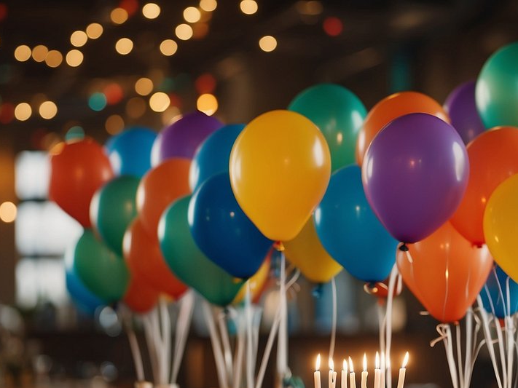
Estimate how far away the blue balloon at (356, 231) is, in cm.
287.7
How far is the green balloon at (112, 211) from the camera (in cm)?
383.6
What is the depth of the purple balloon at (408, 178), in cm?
253.3
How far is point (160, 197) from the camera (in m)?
3.49
